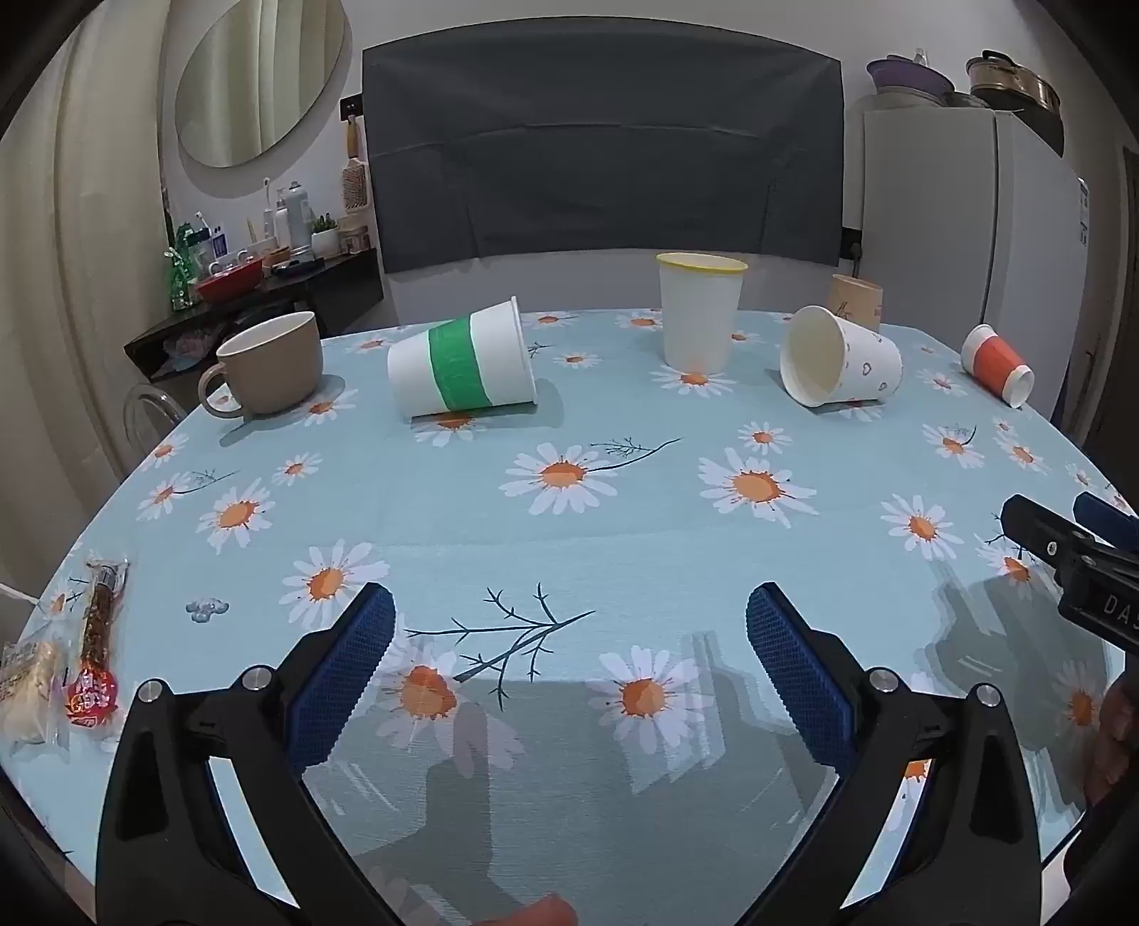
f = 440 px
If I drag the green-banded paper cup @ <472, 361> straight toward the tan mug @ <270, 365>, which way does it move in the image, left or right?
left
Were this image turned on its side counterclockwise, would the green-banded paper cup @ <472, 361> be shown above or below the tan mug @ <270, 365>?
above
